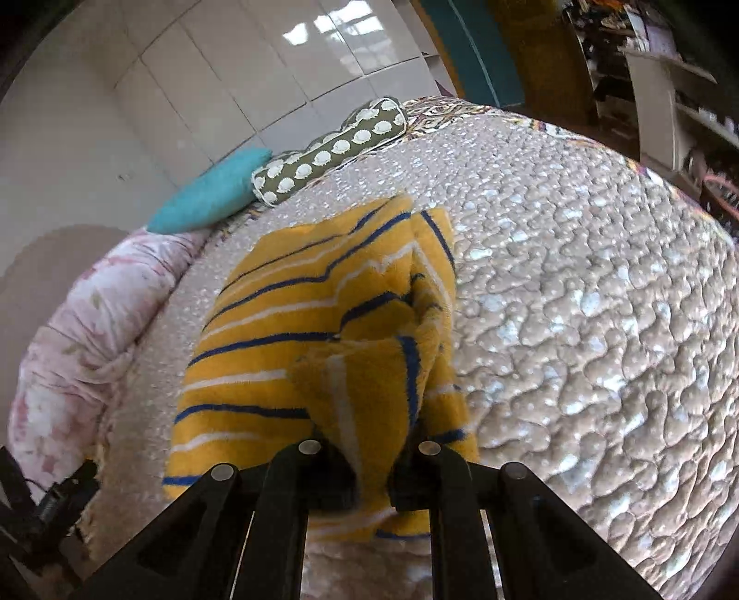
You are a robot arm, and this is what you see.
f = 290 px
I need the depth offset of the point at <133, 215> relative to the teal pillow at <213, 192>, please.
=> 0.745 metres
Give me the depth of the beige quilted bedspread at <578, 300>.
=> 0.137 metres
Tell me which of the point at <581, 291> and the point at <236, 313> is more distant from the lens.
=> the point at <236, 313>
What distance separates the point at <360, 333> from the camera?
=> 0.133 metres
the depth at the point at <230, 405>?
=> 0.132 metres
Under 0.3 metres from the camera, the point at <194, 463>? Reply YES or NO.
=> YES
